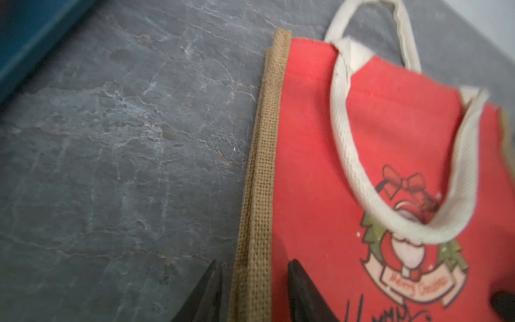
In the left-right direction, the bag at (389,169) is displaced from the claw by 0.109 metres right.
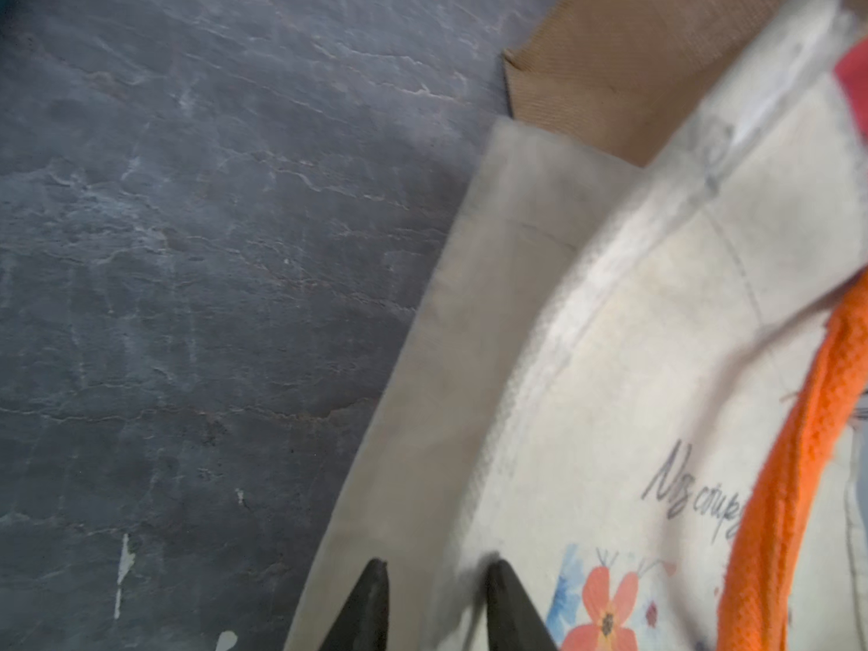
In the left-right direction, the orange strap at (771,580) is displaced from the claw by 0.108 metres right.
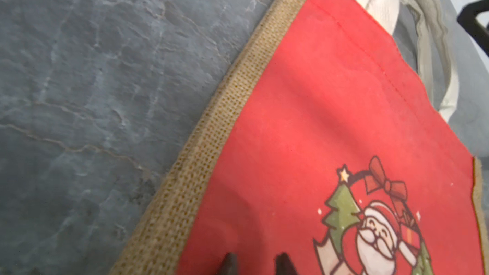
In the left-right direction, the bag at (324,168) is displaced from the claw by 0.040 metres right.
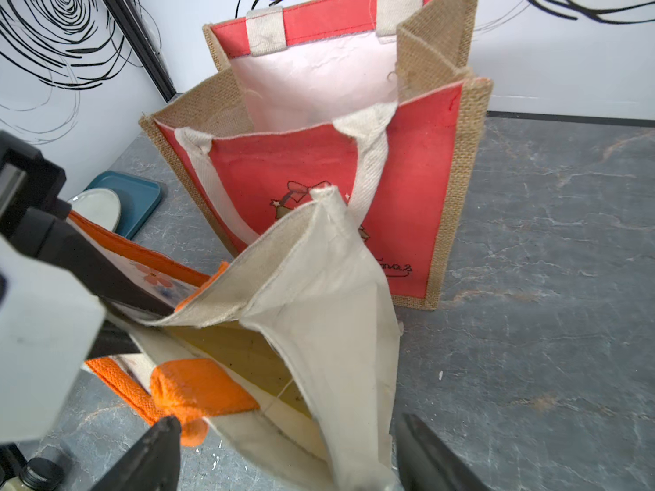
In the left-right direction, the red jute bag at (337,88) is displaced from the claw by 0.048 metres right.
